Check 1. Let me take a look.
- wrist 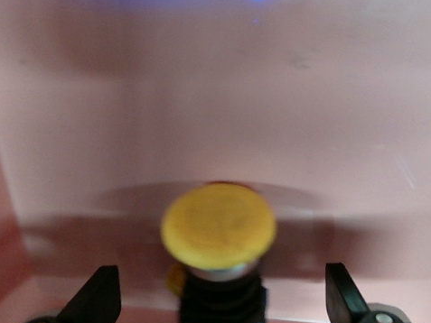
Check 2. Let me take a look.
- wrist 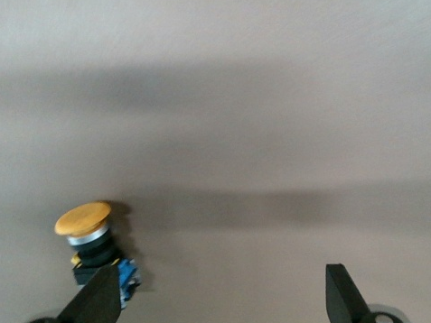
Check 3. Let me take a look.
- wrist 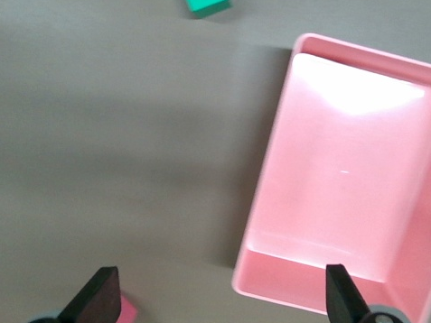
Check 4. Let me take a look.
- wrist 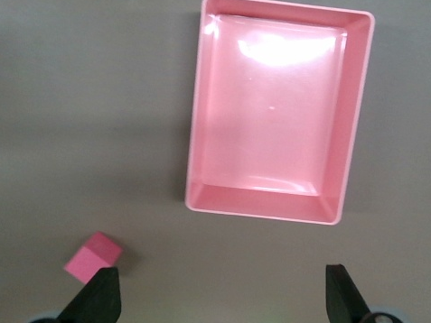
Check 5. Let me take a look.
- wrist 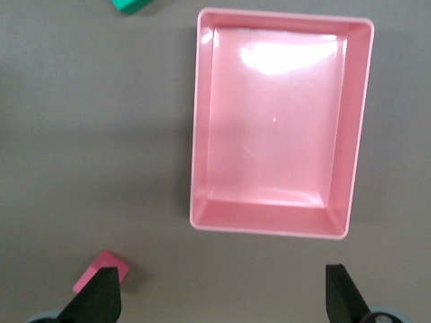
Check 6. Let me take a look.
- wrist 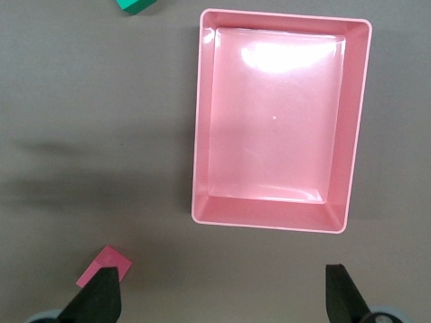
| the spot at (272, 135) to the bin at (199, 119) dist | 14.4cm. |
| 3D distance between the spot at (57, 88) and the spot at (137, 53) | 15.8cm. |
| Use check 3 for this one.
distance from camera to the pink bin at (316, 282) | 48.9cm. |
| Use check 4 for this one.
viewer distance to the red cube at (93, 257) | 63.9cm. |
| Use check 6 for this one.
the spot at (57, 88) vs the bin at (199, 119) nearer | The bin at (199, 119). |
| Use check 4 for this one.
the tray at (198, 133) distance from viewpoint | 57.9cm. |
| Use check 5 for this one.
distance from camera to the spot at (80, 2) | 58.0cm. |
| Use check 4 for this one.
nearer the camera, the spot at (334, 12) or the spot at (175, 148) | The spot at (334, 12). |
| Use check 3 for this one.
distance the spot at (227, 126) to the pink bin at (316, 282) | 25.2cm. |
